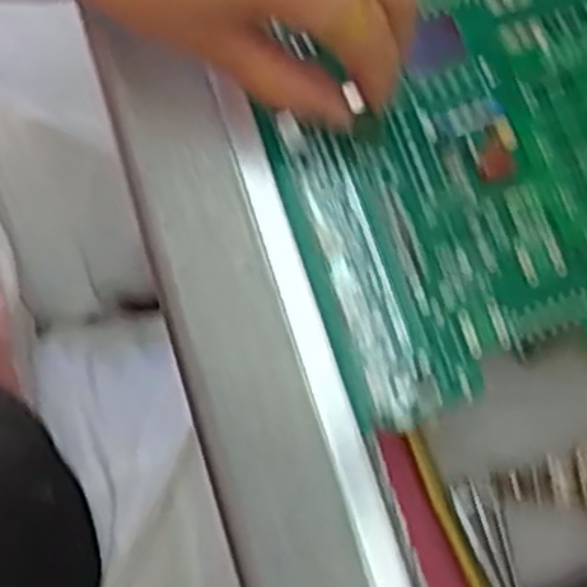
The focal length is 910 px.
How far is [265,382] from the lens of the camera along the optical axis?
291mm

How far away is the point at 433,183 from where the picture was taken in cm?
30.9

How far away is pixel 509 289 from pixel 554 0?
10.8 centimetres

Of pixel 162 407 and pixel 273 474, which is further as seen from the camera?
pixel 162 407

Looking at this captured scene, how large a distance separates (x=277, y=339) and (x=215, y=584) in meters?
0.20

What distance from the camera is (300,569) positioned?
28.3cm

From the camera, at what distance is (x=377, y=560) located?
0.28 metres

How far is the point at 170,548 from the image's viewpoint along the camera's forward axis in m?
0.44

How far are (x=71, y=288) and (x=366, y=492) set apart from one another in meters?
0.27

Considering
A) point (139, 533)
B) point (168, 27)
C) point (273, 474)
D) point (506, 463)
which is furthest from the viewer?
point (139, 533)

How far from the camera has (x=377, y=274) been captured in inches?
12.05

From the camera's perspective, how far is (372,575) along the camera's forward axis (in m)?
0.28

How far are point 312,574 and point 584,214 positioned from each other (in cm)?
14.4

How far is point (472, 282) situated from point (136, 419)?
21.2 centimetres

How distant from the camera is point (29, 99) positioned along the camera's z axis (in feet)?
1.51

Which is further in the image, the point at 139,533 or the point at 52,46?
the point at 52,46

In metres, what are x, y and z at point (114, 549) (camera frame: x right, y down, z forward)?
(-0.079, 0.112, 0.424)

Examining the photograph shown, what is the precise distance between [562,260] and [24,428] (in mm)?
224

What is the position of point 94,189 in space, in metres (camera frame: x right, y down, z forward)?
(-0.100, -0.053, 0.462)

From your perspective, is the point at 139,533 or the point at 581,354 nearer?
the point at 581,354

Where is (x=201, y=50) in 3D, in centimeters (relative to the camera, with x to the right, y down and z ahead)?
(-2.8, -7.3, 26.7)

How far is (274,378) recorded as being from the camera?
11.44 inches

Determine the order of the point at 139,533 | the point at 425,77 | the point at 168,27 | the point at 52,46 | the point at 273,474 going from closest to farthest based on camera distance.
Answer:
the point at 168,27 → the point at 273,474 → the point at 425,77 → the point at 139,533 → the point at 52,46
